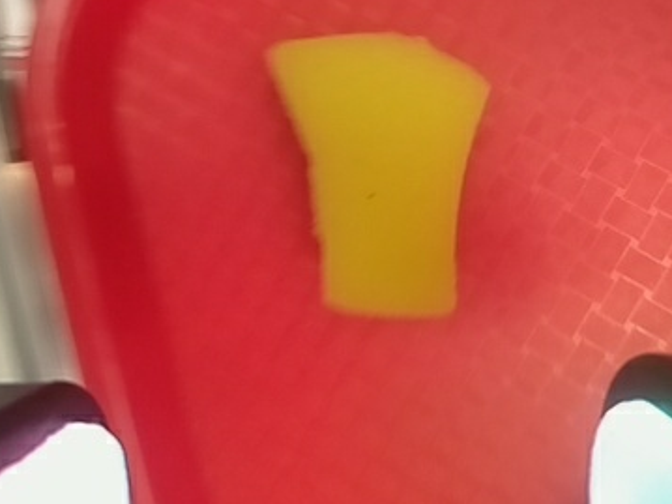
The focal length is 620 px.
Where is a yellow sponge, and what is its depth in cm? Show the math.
Position in the image: (380, 177)
Endpoints: (378, 32), (378, 317)
Size in the image = 317 − 32 = 285 px
Actual size ≈ 7.7 cm
Depth = focal length × actual size / size in the image = 620 × 7.7 / 285 = 16.8 cm
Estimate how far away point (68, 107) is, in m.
0.168
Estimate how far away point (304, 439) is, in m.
0.170
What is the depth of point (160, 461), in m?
0.164
